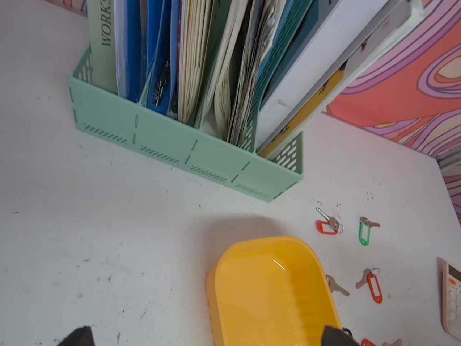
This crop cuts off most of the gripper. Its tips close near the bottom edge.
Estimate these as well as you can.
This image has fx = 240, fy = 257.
> how much left or right till im lined up with the glossy yellow plastic tray near (273, 310)
Measure in centimetres. Positive means left.
-9.9
> Need depth of the glossy yellow plastic tray near (273, 310) from the camera. Measure in centimetres.
35.2
